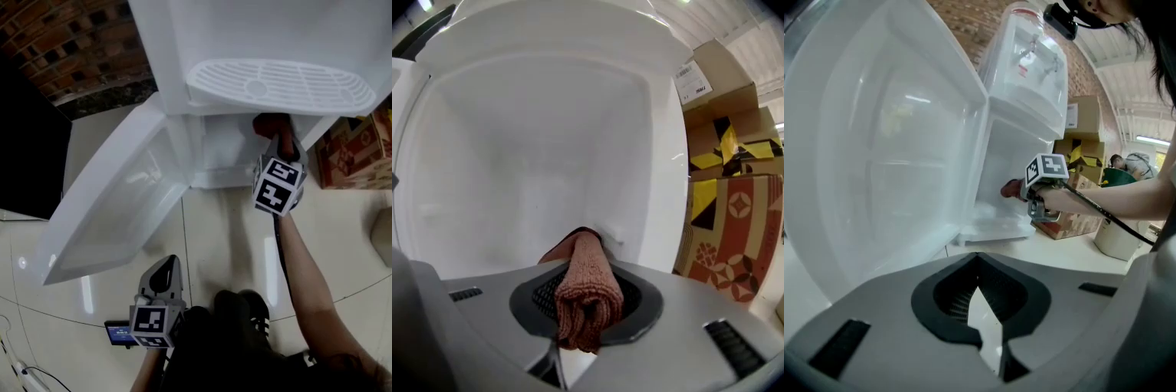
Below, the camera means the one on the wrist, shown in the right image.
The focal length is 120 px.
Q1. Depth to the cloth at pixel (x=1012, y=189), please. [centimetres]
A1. 42.1

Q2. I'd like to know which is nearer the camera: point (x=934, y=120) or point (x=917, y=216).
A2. point (x=934, y=120)

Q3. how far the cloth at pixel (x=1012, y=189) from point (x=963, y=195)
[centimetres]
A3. 22.1

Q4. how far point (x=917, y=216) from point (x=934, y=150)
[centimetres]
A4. 11.9

